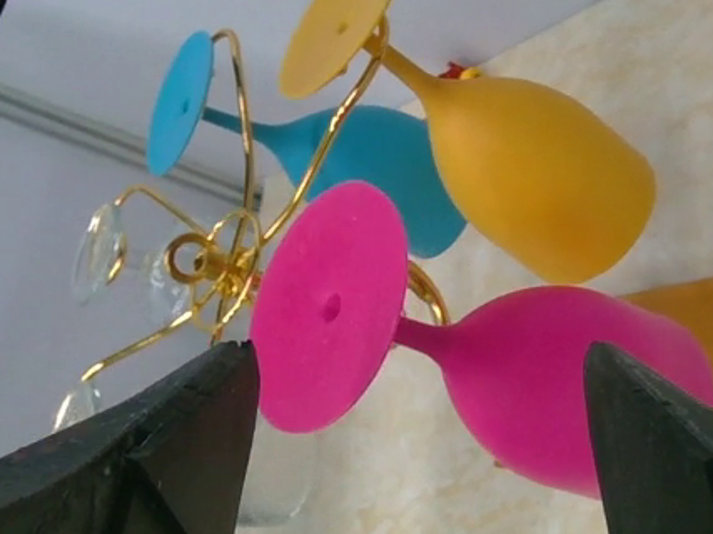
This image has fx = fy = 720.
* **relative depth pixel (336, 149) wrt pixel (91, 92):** -53 cm
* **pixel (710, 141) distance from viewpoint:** 50 cm
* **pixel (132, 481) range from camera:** 9 cm
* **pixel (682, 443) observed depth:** 9 cm
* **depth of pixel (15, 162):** 94 cm
